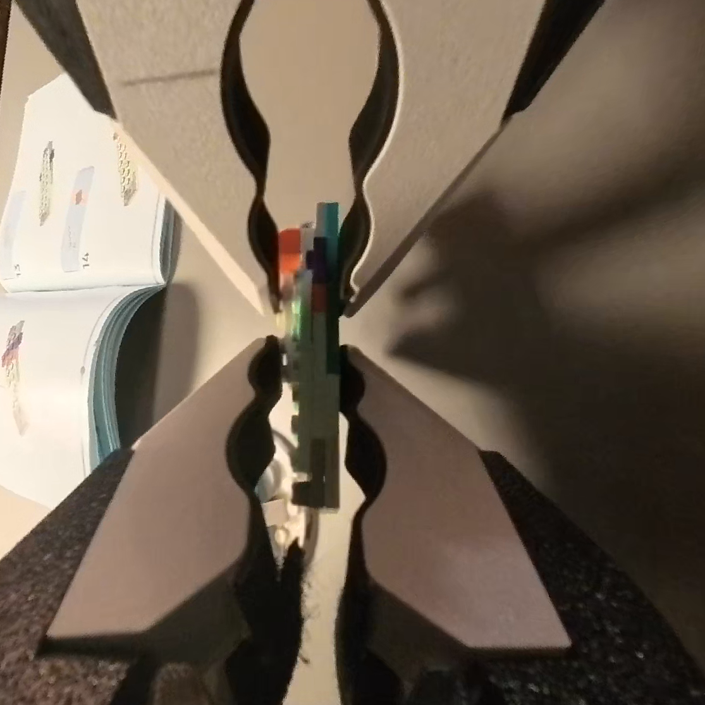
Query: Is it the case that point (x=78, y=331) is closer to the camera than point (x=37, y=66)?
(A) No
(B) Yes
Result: B
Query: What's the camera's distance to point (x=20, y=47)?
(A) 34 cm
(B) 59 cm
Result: A
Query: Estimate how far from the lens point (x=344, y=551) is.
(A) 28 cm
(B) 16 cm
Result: B
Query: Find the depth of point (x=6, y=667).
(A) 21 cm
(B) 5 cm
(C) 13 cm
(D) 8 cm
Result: B
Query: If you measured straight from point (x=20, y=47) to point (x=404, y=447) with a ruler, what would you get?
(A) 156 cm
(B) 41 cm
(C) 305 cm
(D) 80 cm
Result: B
